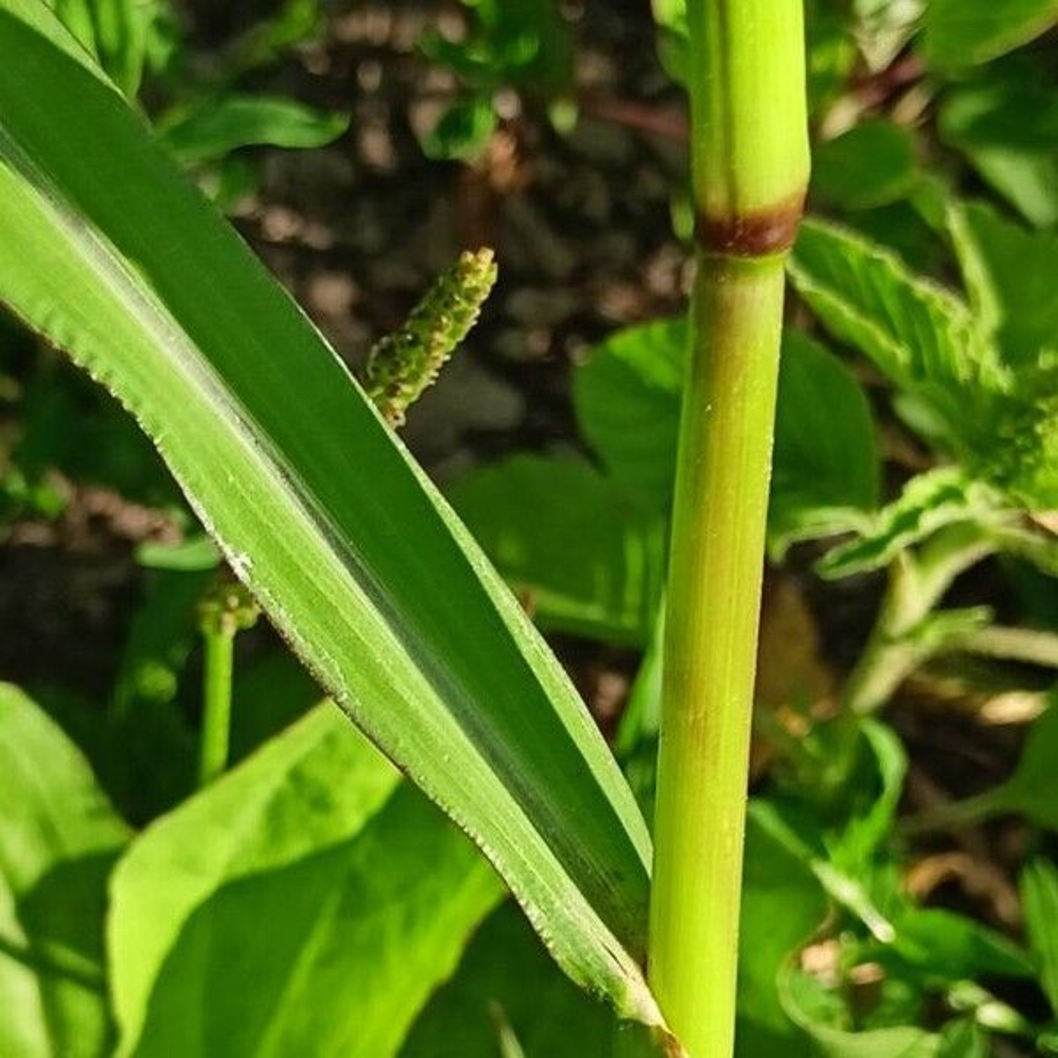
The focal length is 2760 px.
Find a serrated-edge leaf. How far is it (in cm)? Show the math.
Pixel: (903, 327)
Opposite edges: (801, 233), (995, 411)
Apparent span = √((995 - 801)² + (411 - 233)²) = 263 px
Real span ≈ 1.9 cm
Distance from the camera = focal length · real span / apparent span = 2760 · 1.9 / 263 = 19.9 cm
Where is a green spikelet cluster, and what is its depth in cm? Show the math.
Pixel: (429, 335)
Opposite edges: (376, 406), (491, 251)
Apparent span = √((491 - 376)² + (406 - 251)²) = 193 px
Real span ≈ 1.2 cm
Distance from the camera = focal length · real span / apparent span = 2760 · 1.2 / 193 = 17.2 cm
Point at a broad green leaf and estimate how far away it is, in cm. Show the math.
Pixel: (803, 429)
Opposite edges: (573, 383), (877, 471)
Apparent span = √((877 - 573)² + (471 - 383)²) = 316 px
Real span ≈ 2.5 cm
Distance from the camera = focal length · real span / apparent span = 2760 · 2.5 / 316 = 21.8 cm
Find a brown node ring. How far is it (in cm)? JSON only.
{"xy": [752, 230], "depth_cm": 14.1}
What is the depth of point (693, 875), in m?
0.161
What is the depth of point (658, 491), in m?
0.223
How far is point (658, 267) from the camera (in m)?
0.282
